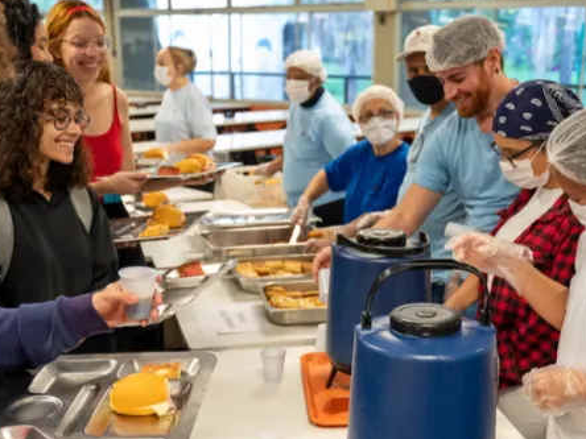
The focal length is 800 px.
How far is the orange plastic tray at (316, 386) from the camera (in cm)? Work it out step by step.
Edge pixels: (321, 351), (329, 427)
Real span ≈ 19.9 cm
Apparent span = √((329 − 321)² + (427 − 351)²) = 76 px
Depth = focal length × real span ÷ apparent span = 800 × 19.9 ÷ 76 = 209.5 cm
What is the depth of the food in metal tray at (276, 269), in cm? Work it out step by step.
Edge pixels: (235, 269), (308, 267)
Real span ≈ 30.1 cm
Apparent span = √((308 − 235)² + (269 − 267)²) = 73 px
Depth = focal length × real span ÷ apparent span = 800 × 30.1 ÷ 73 = 329.9 cm
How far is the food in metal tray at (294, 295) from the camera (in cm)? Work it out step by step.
Edge pixels: (264, 297), (319, 297)
Real span ≈ 19.8 cm
Apparent span = 319 − 264 = 55 px
Depth = focal length × real span ÷ apparent span = 800 × 19.8 ÷ 55 = 288.0 cm
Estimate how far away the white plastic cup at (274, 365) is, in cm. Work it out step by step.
Edge pixels: (273, 347), (273, 384)
Real span ≈ 10.0 cm
Apparent span = 384 − 347 = 37 px
Depth = focal length × real span ÷ apparent span = 800 × 10.0 ÷ 37 = 216.2 cm
